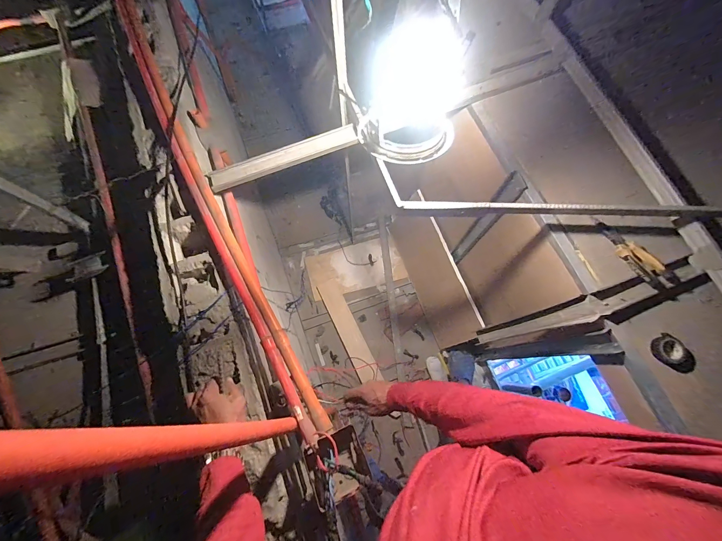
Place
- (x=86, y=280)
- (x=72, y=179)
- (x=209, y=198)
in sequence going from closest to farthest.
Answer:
(x=209, y=198), (x=86, y=280), (x=72, y=179)

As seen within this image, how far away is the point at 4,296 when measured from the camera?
0.902 metres

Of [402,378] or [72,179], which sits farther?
[402,378]

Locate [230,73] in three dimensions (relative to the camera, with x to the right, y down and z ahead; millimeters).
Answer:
(-937, -1422, 2203)

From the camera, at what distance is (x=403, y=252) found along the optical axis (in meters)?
1.608

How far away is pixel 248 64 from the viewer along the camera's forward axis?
2.258m

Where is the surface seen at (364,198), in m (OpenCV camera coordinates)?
(0.020, -0.406, 1.727)

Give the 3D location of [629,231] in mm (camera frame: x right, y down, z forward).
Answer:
(672, -96, 765)

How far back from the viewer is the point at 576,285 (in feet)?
2.351

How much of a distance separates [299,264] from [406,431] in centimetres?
99.1

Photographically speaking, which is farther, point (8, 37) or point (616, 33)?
point (8, 37)

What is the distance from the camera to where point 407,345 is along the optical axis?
1.532 m

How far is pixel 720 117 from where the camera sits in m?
0.721

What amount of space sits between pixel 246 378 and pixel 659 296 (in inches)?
36.21

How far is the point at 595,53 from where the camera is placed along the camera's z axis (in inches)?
38.67

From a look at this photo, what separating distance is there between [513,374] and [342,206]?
1.528 meters

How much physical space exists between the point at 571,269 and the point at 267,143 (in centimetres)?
225.7

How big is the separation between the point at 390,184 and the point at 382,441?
122.8 centimetres

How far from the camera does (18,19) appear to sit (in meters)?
1.158

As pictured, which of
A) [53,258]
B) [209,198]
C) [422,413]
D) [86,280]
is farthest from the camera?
[53,258]

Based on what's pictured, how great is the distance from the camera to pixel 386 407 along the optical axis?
64.5 centimetres

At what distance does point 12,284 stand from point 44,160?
1.513 feet

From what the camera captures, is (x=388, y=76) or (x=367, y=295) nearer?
(x=388, y=76)
